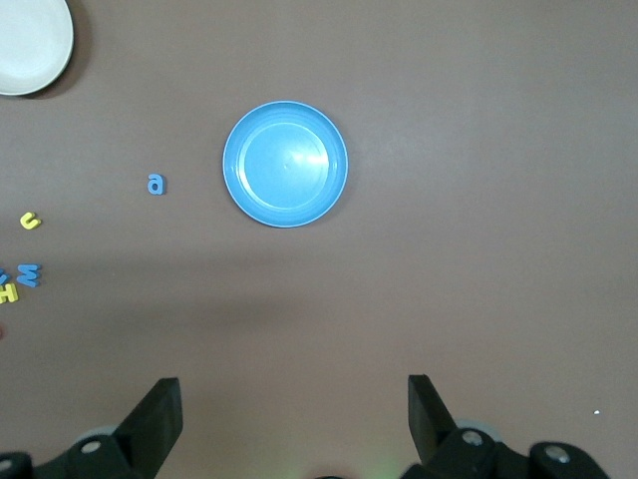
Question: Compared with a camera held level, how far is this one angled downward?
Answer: About 83°

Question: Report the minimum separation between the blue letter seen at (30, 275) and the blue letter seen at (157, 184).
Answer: About 229 millimetres

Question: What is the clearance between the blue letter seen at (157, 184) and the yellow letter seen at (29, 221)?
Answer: About 188 millimetres

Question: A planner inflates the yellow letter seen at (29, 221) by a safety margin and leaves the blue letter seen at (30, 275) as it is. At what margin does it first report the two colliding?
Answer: About 60 millimetres

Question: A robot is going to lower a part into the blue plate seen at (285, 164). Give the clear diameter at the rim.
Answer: About 182 millimetres

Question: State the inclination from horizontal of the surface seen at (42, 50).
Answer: About 2°

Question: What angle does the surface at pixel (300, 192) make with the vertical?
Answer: About 89°

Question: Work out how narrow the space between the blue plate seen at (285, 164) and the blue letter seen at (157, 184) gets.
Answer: About 103 millimetres

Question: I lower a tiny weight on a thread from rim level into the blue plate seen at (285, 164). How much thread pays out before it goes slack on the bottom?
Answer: About 16 millimetres

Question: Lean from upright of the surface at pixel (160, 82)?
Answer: About 90°

